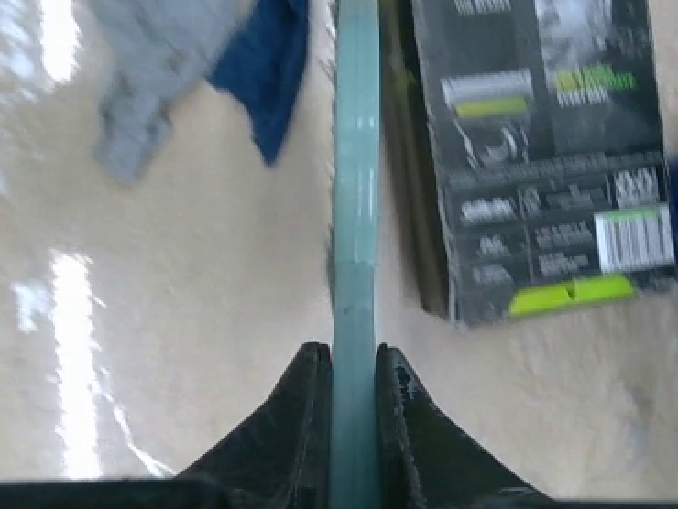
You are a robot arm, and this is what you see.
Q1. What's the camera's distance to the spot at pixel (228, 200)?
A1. about 320 mm

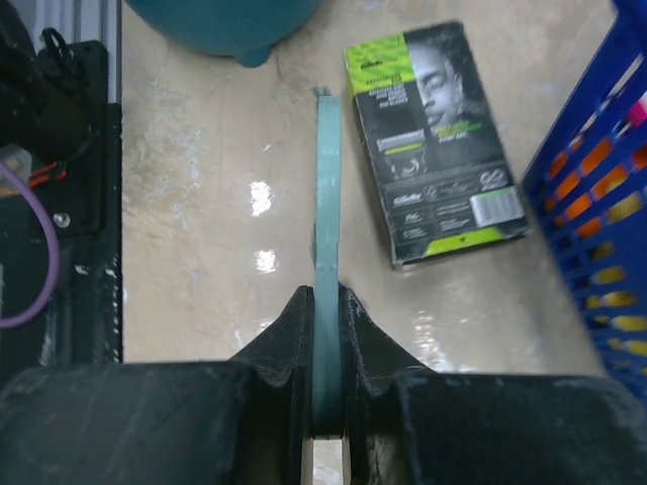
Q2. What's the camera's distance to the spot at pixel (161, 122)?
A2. about 384 mm

